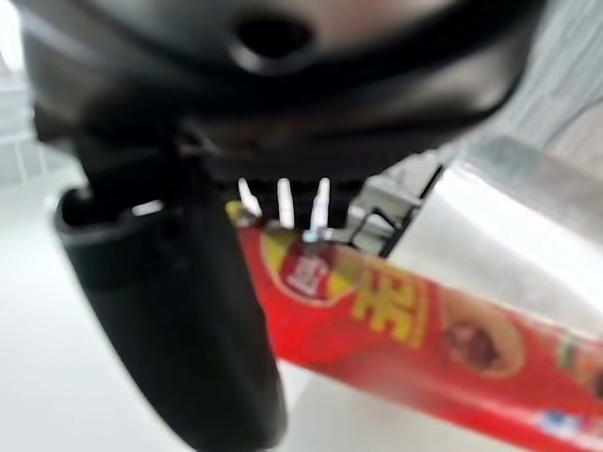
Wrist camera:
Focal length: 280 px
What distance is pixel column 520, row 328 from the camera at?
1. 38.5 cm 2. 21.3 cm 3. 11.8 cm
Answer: 3.
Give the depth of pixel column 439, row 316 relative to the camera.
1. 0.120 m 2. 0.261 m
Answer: 1.
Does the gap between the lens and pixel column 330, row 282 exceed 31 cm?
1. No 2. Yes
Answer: 1.
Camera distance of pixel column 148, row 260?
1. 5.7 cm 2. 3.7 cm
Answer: 1.
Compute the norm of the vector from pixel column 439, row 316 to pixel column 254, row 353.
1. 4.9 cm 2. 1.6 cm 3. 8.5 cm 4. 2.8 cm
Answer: 3.
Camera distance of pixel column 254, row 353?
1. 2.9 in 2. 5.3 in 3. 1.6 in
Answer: 1.
